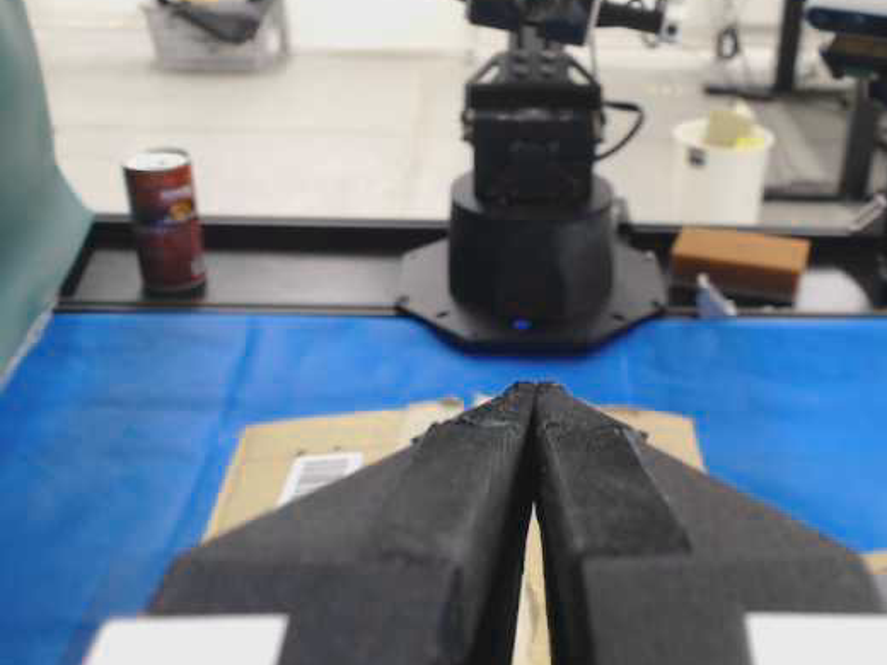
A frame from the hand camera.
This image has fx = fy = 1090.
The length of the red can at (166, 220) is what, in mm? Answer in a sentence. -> The actual length of the red can at (166, 220) is close to 113 millimetres.
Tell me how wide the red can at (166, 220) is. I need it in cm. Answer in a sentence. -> The estimated width of the red can at (166, 220) is 4.9 centimetres.
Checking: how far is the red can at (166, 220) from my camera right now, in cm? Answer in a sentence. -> The red can at (166, 220) lies at roughly 82.2 centimetres from the camera.
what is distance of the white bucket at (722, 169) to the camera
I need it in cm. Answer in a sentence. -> Looking through the camera, the white bucket at (722, 169) is about 252.6 centimetres away.
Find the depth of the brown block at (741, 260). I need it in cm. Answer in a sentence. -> The brown block at (741, 260) is at a depth of 84.4 centimetres.
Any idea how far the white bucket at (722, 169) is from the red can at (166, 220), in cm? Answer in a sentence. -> From the white bucket at (722, 169) to the red can at (166, 220) it is 188.9 centimetres.
